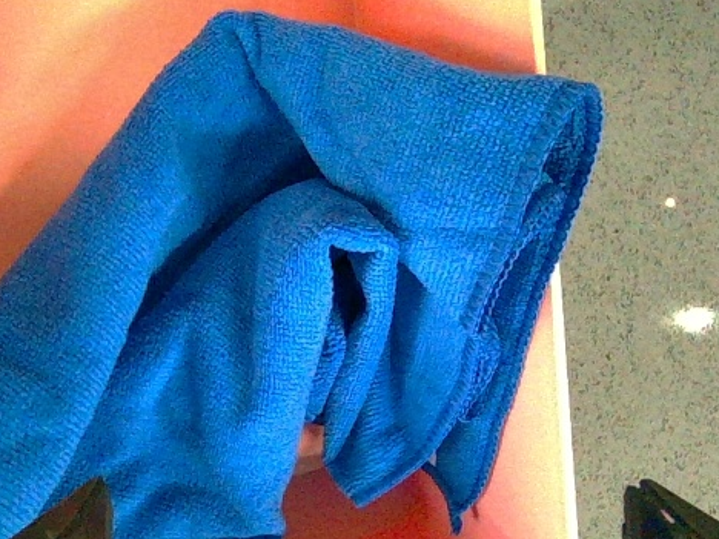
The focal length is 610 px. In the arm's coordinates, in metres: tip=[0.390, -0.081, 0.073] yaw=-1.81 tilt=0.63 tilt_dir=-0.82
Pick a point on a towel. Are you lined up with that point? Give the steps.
Towel: at (263, 353)
Spot straight below the gripper: (208, 423)
Gap right in the picture: about 0.013 m
Gap up in the picture: about 0.023 m
Picture right, in the arm's axes = (cos(yaw), sin(yaw)) = (cos(-1.81), sin(-1.81)) = (-0.237, -0.972)
Picture up, in the arm's axes = (-sin(yaw), cos(yaw)) = (0.972, -0.237)
Move = gap right * picture right + gap up * picture up = 0.013 * (-0.237, -0.972) + 0.023 * (0.972, -0.237) = (0.019, -0.018) m
New position = tip + move = (0.390, -0.081) + (0.019, -0.018) = (0.409, -0.099) m
Distance to move = sqrt(0.019^2 + (-0.018)^2) = 0.026 m
Lined up (within 0.02 m)? 0.026 >= 0.02, so no
